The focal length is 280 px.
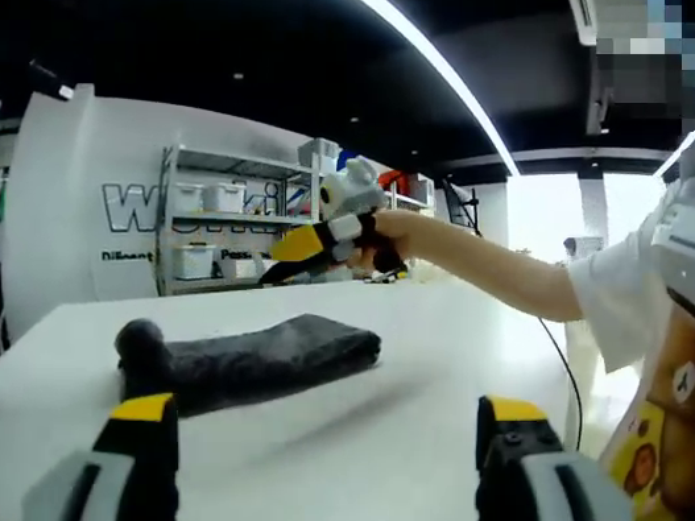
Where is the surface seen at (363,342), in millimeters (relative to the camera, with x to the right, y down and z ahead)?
(22, 113, 373)

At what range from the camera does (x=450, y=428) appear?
21.2 centimetres

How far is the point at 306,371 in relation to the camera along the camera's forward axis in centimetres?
31.1

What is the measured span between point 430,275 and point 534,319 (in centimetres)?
114.9

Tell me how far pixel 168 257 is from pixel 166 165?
2.956ft

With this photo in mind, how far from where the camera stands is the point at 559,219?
4.62m

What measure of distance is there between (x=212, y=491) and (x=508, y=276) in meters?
0.35

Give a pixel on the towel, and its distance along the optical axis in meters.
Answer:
[248,359], 0.280 meters

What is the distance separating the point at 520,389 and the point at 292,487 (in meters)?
0.28

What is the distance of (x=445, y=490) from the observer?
5.22 inches

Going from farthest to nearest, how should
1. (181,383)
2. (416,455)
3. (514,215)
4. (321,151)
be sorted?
1. (514,215)
2. (321,151)
3. (181,383)
4. (416,455)

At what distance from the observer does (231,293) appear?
3.622 ft

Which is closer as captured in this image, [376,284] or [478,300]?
[478,300]

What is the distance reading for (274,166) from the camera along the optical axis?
2.84 meters

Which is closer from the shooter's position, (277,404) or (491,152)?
(277,404)

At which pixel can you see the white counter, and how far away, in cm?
(359,470), 16.3 cm

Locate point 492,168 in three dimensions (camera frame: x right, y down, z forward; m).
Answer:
(3.327, -2.157, 5.535)

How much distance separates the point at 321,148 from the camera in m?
3.43

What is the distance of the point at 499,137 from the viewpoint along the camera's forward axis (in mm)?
3830
